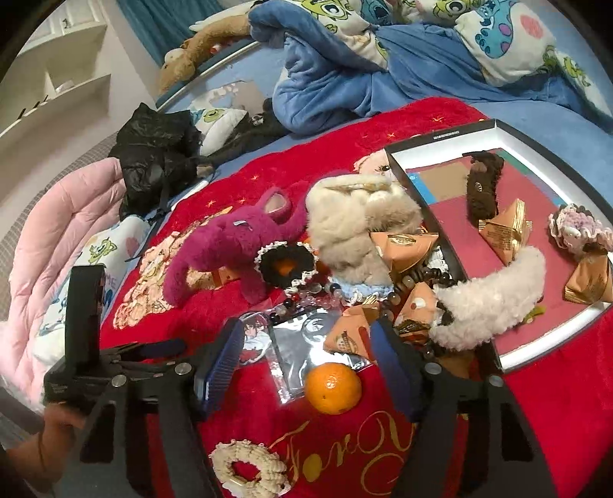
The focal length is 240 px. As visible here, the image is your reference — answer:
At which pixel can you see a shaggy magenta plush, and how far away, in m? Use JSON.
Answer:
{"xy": [230, 245], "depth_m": 0.223}

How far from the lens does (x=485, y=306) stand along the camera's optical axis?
0.285 feet

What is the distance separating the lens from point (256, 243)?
0.830ft

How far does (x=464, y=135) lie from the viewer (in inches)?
10.29

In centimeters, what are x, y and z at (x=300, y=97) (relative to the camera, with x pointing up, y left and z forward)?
(49.1, 1.6, 59.4)

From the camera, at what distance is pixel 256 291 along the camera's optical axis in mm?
251

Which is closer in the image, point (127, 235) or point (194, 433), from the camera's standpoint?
point (194, 433)

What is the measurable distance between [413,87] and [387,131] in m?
0.258

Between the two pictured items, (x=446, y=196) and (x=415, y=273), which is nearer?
(x=415, y=273)

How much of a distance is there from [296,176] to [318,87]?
1.250 ft

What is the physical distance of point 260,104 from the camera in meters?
1.021

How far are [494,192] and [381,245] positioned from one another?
5.63 inches

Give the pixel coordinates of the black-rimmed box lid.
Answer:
(548,340)

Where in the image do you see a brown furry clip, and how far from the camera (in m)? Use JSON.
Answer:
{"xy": [482, 187], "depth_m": 0.174}

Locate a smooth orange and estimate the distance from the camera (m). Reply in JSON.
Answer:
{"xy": [332, 389], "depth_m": 0.136}

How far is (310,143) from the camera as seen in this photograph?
55.1cm

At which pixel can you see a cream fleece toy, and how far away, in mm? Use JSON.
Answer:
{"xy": [357, 225], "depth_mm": 182}

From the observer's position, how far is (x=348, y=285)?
20.0cm

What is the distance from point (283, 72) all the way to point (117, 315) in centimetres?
91.0

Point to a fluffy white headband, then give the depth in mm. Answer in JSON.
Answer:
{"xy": [487, 295], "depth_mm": 89}

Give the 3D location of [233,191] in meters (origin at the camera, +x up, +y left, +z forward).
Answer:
(0.169, 0.177, 0.548)

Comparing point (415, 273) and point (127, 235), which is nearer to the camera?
point (415, 273)

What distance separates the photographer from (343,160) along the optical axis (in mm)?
418
